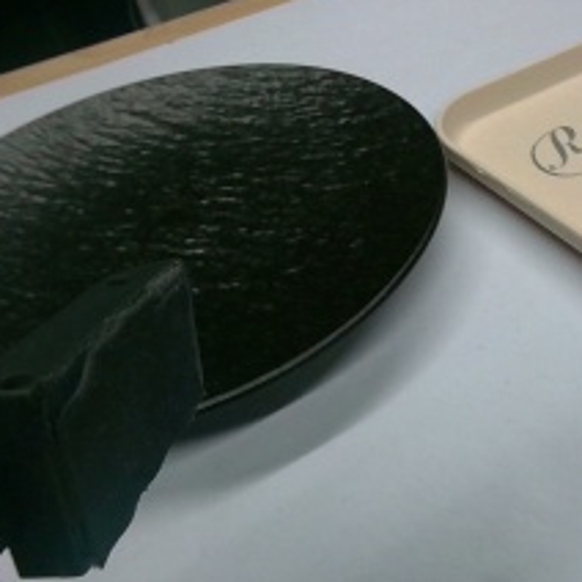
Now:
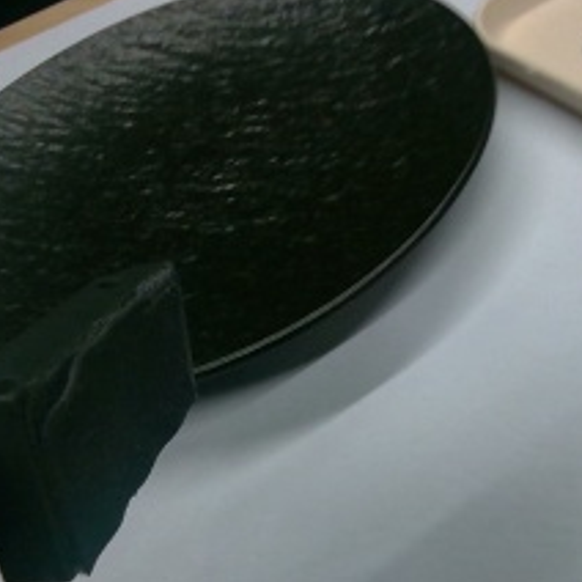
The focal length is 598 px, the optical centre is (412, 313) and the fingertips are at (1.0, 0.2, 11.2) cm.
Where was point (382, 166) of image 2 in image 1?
[340, 245]
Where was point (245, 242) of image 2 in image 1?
[209, 305]
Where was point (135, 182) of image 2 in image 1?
[111, 239]
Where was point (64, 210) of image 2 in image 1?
[40, 259]
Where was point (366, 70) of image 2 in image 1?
[335, 155]
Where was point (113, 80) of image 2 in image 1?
[101, 142]
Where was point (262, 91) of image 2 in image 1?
[238, 165]
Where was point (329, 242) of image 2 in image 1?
[285, 312]
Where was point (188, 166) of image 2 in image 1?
[162, 228]
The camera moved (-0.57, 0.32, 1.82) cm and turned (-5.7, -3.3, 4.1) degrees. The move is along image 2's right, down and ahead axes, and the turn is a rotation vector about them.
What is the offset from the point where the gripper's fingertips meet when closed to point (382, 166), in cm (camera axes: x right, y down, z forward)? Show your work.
In image 1: (340, 245)
Lens distortion: small
Corrected for the turn = (340, 245) rotated by (5.7, 3.3, -4.1) degrees = (367, 189)
Parallax in y = 189 - 166 = 23 px
Pixels from centre = 189 - 313 = -124 px
Depth = (focal length * move down - pixels from centre * move ahead) / parallax = (598 * 0.32 - (-124) * 1.82) / 23 = (191.36 - (-225.68)) / 23 = 417.04 / 23 = 18.1 cm
Right of the camera = (x - centre x) * depth / focal length = (382 - 412) * 18.1 / 598 = -0.9 cm
Down from the camera = (y - centre y) * depth / focal length = (166 - 313) * 18.1 / 598 = -4.4 cm
Offset = (right, down, depth) - fingertips = (-0.9, -4.4, 18.1) - (1.0, 0.2, 11.2) = (-1.9, -4.6, 6.9) cm
Between the fingers? no
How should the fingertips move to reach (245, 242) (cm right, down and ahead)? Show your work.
In image 1: (209, 305)
Lens distortion: small
Corrected for the turn = (209, 305) rotated by (5.7, 3.3, -4.1) degrees = (244, 259)
Parallax in y = 259 - 242 = 17 px
Pixels from centre = 259 - 313 = -54 px
Depth = (focal length * move down - pixels from centre * move ahead) / parallax = (598 * 0.32 - (-54) * 1.82) / 17 = (191.36 - (-98.28)) / 17 = 289.64 / 17 = 17.0 cm
Right of the camera = (x - centre x) * depth / focal length = (245 - 412) * 17.0 / 598 = -4.7 cm
Down from the camera = (y - centre y) * depth / focal length = (242 - 313) * 17.0 / 598 = -2.0 cm
Offset = (right, down, depth) - fingertips = (-4.7, -2.0, 17.0) - (1.0, 0.2, 11.2) = (-5.7, -2.2, 5.8) cm
Between the fingers? no
